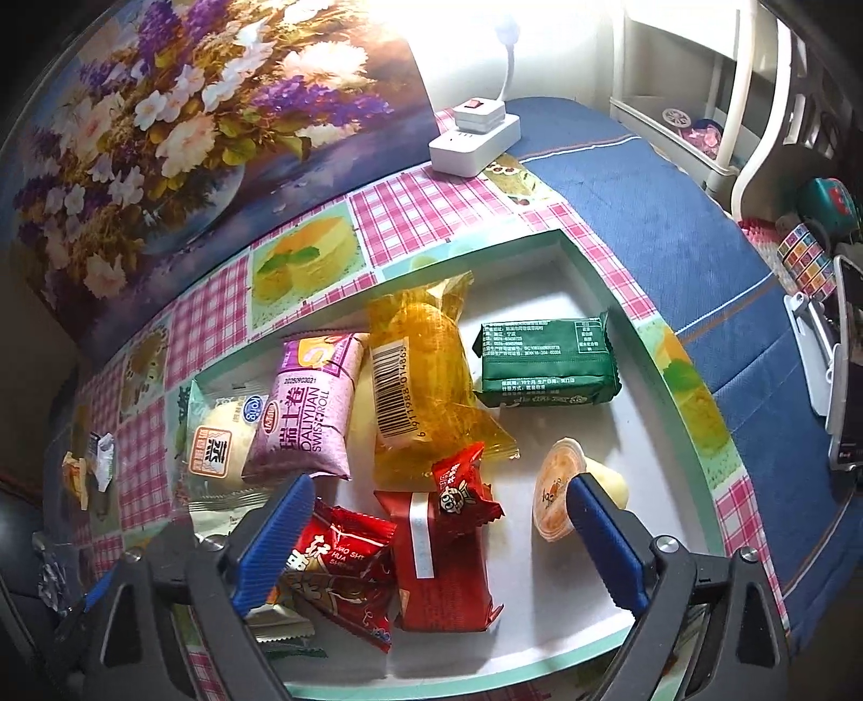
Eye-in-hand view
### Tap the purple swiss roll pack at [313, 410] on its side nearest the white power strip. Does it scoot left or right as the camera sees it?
Left

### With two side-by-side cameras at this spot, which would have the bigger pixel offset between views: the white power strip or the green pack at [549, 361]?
The green pack

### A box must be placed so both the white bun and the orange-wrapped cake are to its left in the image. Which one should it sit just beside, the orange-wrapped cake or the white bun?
The orange-wrapped cake

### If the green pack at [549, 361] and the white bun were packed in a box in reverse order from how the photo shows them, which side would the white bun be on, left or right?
Right

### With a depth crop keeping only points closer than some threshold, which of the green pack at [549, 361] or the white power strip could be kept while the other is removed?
The green pack

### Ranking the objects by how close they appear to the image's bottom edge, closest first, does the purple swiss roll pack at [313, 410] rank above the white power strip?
Yes

